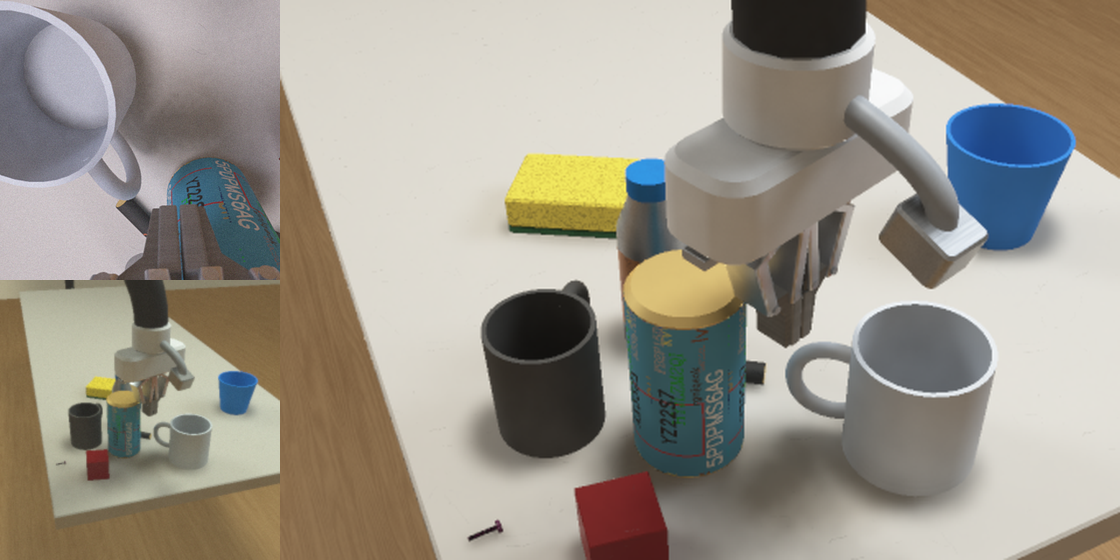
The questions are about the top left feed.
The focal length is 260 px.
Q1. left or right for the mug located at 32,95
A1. left

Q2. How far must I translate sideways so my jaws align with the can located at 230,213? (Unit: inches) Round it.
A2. 1 right

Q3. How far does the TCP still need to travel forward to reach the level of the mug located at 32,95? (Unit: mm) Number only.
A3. 99

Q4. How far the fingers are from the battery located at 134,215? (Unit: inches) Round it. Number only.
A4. 4

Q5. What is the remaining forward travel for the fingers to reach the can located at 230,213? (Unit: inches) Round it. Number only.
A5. 1

